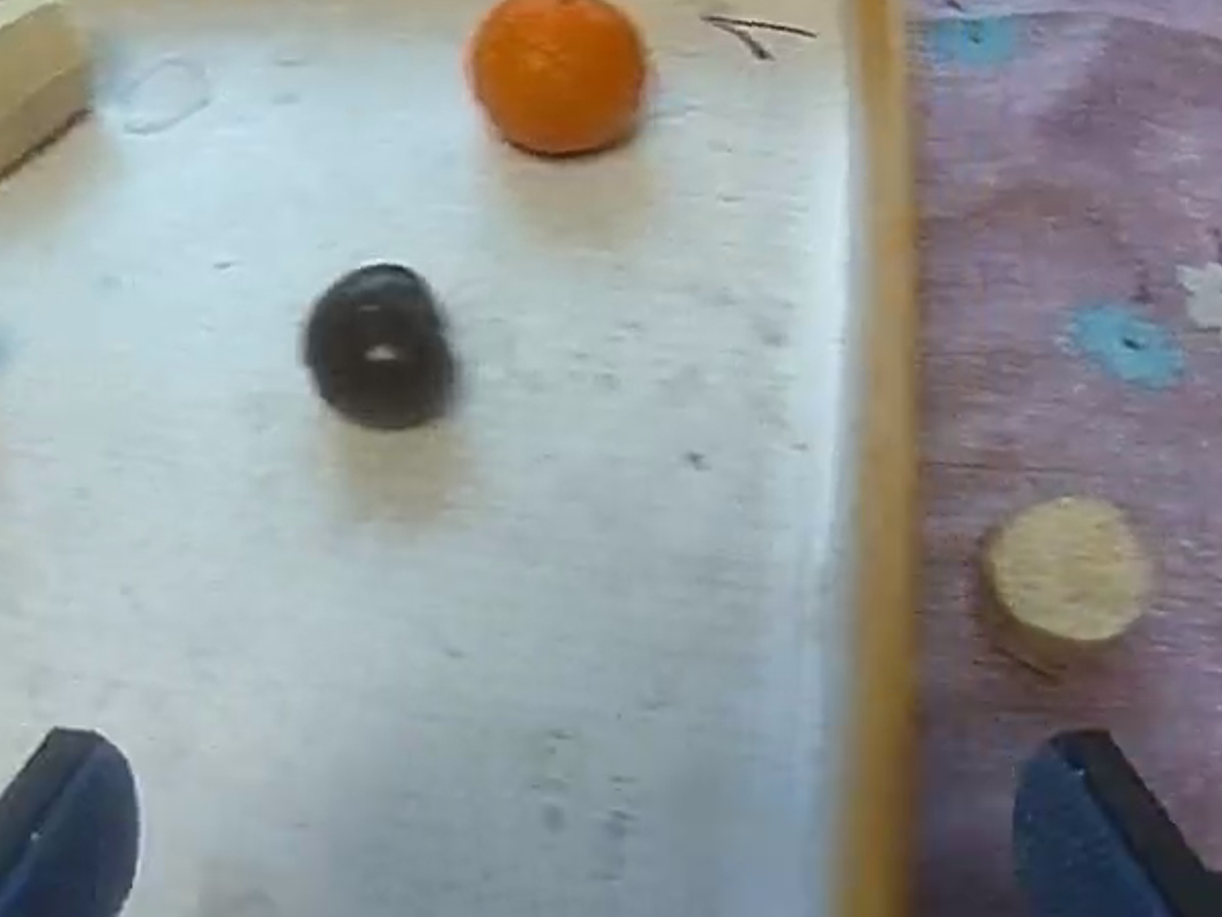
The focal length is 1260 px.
[request] Is the dark fruit at (379, 347) too wide for fingers limited to a 5.7 cm opening?
A: No
B: Yes
[reply] A
[request] To reach the dark fruit at (379, 347), does the yellow-rimmed white tray at (886, 325) need to go left or right, judging by the image?
A: left
B: right
[reply] A
